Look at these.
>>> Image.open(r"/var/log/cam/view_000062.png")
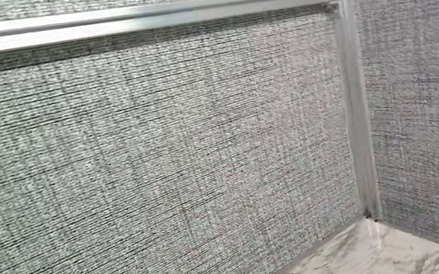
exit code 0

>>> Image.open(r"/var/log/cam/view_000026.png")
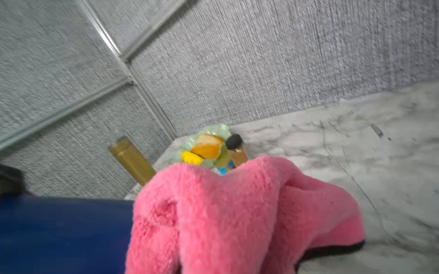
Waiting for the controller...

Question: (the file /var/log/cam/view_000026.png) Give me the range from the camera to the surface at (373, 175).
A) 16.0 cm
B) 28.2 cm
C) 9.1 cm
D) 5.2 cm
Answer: B

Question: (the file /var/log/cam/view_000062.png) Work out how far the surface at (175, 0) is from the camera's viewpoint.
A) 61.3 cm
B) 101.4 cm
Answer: A

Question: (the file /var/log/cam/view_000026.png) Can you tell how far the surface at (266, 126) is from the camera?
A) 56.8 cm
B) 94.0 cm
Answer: A

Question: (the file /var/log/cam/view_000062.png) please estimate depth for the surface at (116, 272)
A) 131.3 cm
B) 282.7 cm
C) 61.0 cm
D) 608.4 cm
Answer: C

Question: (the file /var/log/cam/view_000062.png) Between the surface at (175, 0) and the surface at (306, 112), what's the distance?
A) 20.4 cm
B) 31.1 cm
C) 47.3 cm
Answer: B

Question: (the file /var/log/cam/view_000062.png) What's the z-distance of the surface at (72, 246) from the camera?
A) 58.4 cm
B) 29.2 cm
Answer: A

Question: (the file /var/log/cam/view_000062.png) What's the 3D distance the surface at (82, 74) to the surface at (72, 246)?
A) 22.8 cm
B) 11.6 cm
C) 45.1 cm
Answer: A

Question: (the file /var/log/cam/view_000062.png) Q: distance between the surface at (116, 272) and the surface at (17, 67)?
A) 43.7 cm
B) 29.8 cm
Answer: B

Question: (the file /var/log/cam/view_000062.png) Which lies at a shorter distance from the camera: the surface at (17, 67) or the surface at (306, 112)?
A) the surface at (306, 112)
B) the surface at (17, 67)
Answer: B

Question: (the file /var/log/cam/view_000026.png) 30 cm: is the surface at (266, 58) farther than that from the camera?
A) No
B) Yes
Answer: B

